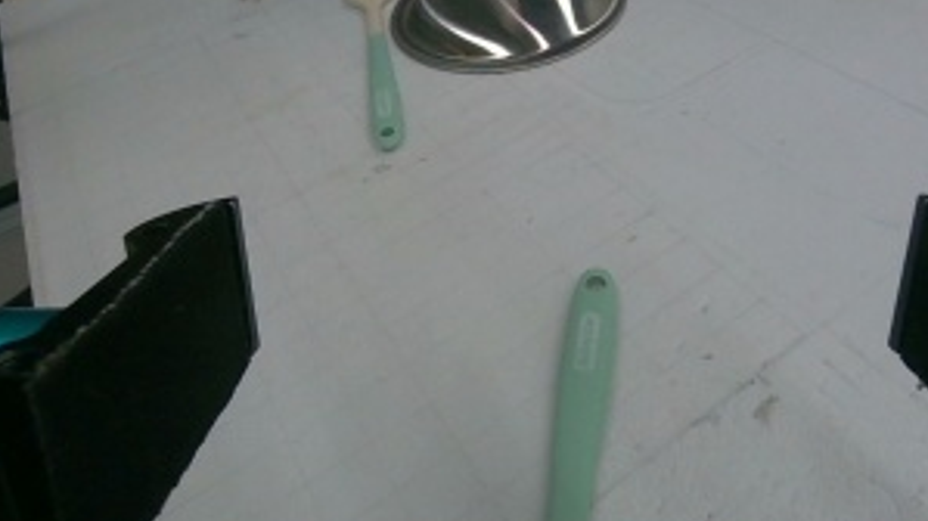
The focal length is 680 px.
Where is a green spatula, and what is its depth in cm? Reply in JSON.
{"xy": [578, 420], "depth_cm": 21.6}
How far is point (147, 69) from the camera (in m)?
0.431
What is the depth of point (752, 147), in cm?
30.1
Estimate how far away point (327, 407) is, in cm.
23.9
